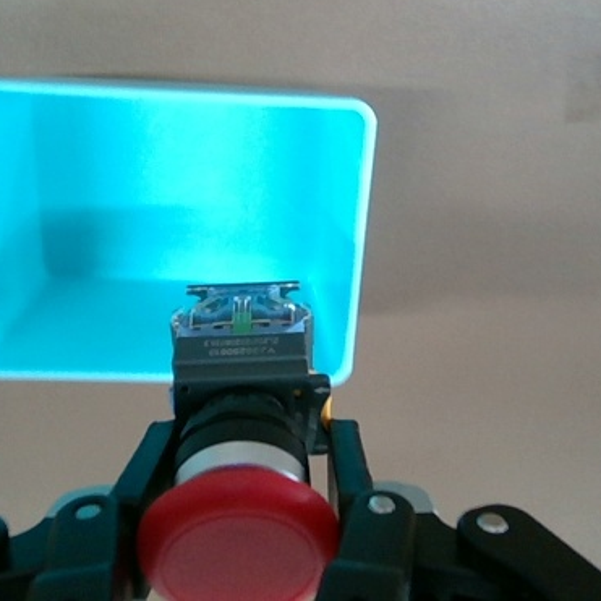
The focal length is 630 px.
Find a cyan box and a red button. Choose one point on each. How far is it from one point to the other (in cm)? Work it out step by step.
Cyan box: at (96, 196), depth ≈ 28.6 cm
Red button: at (243, 532), depth ≈ 11.4 cm
Offset across the image ≈ 10.5 cm
Depth offset = 28.6 − 11.4 = 17.2 cm
Total distance = √(offset across the image² + depth offset²) = √(10.5² + 17.2²) = 20.2 cm
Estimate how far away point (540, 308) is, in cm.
31.7
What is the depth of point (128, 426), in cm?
33.0
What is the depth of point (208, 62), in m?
0.267
